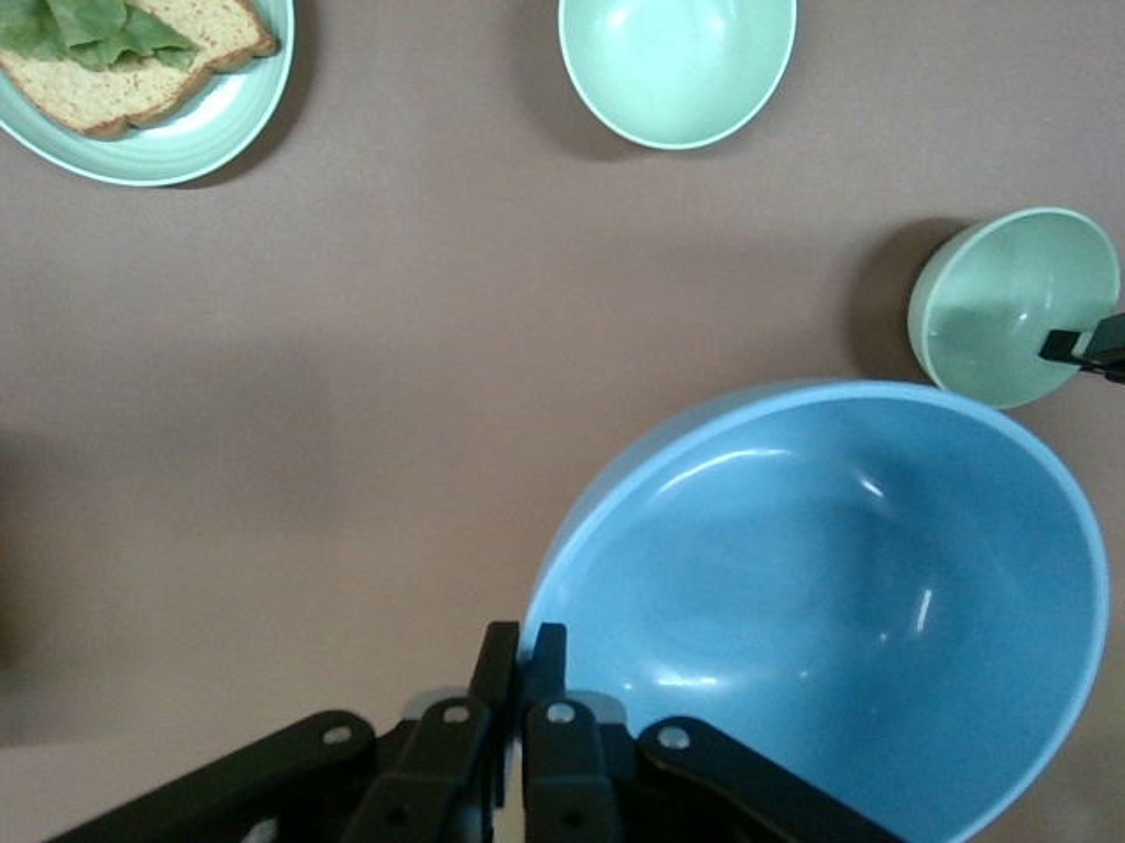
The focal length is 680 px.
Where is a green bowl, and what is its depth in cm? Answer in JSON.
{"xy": [674, 74], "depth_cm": 42.5}
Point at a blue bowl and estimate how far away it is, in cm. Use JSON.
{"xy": [849, 575], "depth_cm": 18.7}
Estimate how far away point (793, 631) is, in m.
0.192
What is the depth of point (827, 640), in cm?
19.0
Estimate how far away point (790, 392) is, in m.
0.130
